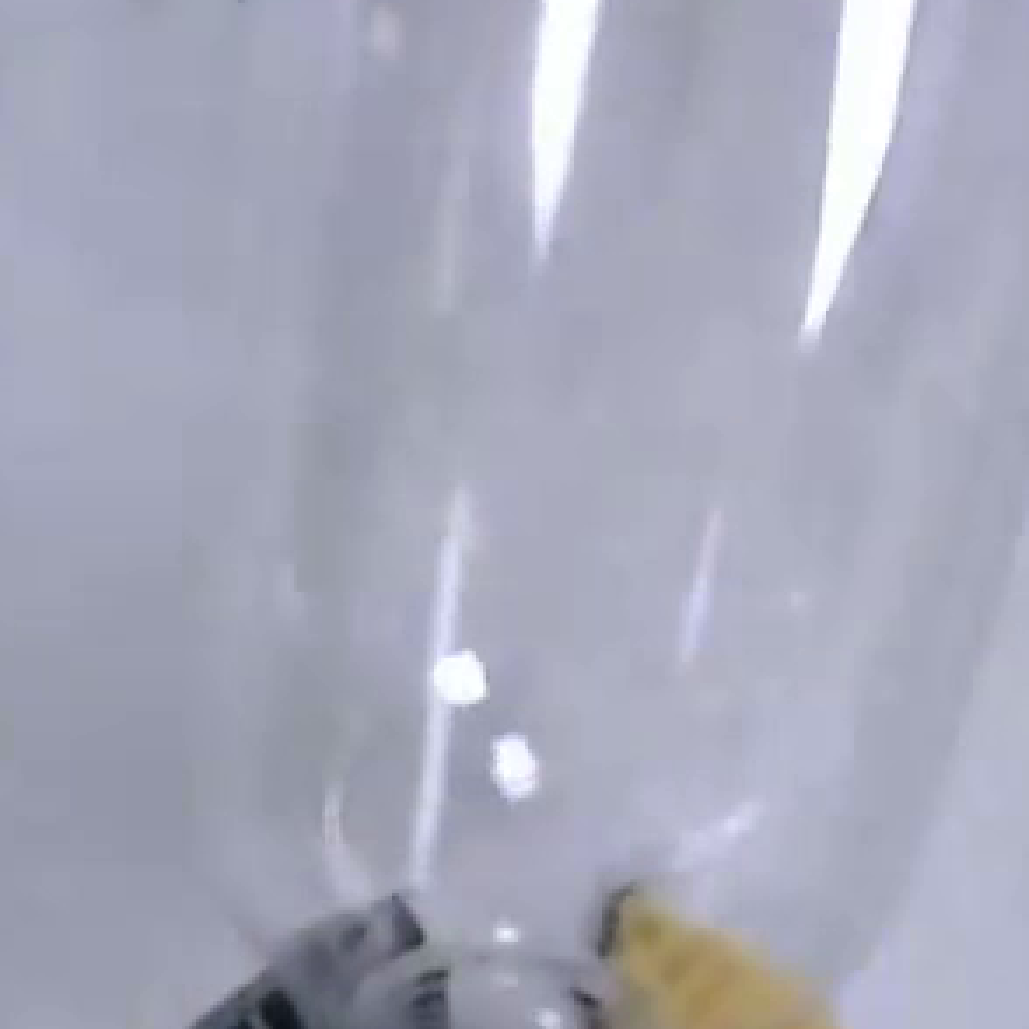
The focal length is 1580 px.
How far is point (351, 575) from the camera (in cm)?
14.8
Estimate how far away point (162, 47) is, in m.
0.13
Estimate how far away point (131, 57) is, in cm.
13.4
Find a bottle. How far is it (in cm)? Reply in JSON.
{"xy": [670, 194], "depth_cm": 14.0}
